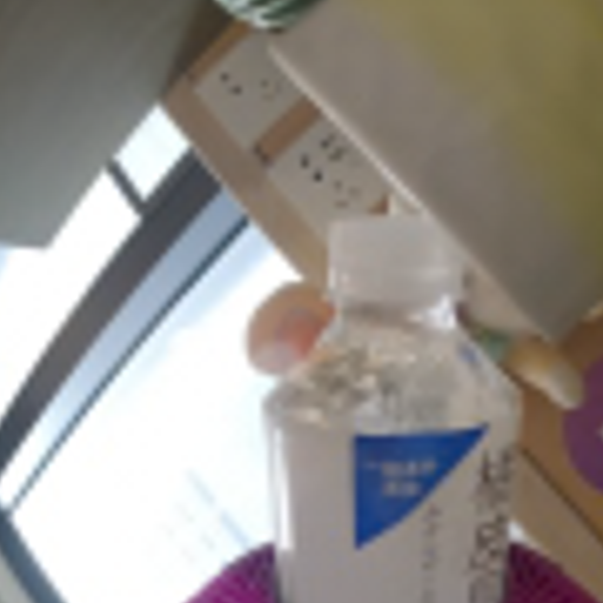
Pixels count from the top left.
> distance camera the surface at (30, 338)
Options: 2 feet | 5 feet
5 feet
> Which is at less depth: the surface at (16, 190) or the surface at (123, 546)?
Options: the surface at (123, 546) | the surface at (16, 190)
the surface at (16, 190)
> Distance from camera: which is greater, the surface at (398, 351) or the surface at (150, 398)?
Options: the surface at (150, 398) | the surface at (398, 351)
the surface at (150, 398)
> Estimate how far the surface at (123, 546) lies from the surface at (30, 338) in the physical scene.
Options: 4 feet | 1 foot | 2 feet | 7 feet
2 feet
> Which of the two, the surface at (452, 103) or the surface at (204, 452), is further from the camera?
Options: the surface at (452, 103) | the surface at (204, 452)
the surface at (204, 452)
